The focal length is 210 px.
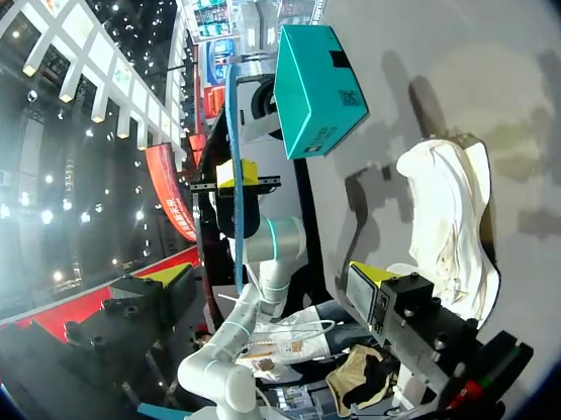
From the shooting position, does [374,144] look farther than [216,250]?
No

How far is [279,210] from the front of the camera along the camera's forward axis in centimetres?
268.6

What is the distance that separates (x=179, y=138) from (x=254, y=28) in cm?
437.2

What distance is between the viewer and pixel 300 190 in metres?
2.746

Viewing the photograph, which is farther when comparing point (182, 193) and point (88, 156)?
point (182, 193)

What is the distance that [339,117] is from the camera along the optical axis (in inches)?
17.10

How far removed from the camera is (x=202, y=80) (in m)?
6.120

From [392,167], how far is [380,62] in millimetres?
216

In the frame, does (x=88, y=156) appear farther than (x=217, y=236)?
Yes

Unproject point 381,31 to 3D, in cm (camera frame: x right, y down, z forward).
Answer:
(20.0, -32.8, 26.5)

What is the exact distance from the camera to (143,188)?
18.815 ft

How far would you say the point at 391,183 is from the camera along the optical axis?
1.325 feet

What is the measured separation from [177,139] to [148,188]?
1.930 meters

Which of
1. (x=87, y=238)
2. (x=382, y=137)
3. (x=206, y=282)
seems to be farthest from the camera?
(x=87, y=238)

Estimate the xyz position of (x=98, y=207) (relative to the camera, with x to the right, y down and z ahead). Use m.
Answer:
(-4.634, 0.061, 4.035)

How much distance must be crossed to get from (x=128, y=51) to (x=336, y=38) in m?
7.950

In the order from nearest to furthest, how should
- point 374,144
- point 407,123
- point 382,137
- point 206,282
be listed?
point 407,123
point 382,137
point 374,144
point 206,282

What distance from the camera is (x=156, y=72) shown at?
553.2 centimetres

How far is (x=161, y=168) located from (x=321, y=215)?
6.506m

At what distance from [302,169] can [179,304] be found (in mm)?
2769

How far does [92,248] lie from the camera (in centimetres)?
370.7

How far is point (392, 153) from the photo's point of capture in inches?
14.83

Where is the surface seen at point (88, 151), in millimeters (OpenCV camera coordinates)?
(-4856, -1344, 3645)
